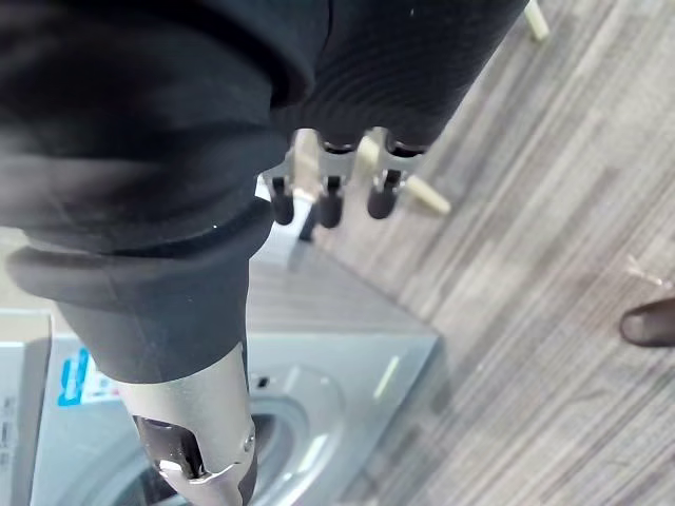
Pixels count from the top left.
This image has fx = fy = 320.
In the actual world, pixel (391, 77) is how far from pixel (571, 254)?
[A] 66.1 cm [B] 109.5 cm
[A]

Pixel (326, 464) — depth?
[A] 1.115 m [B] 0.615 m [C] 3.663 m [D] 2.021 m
[B]

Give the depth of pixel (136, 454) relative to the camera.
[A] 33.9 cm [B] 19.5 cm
[A]

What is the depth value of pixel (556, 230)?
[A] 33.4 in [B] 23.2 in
[B]

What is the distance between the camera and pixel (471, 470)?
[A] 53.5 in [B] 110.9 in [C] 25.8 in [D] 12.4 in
[C]

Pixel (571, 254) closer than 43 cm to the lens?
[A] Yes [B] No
[B]

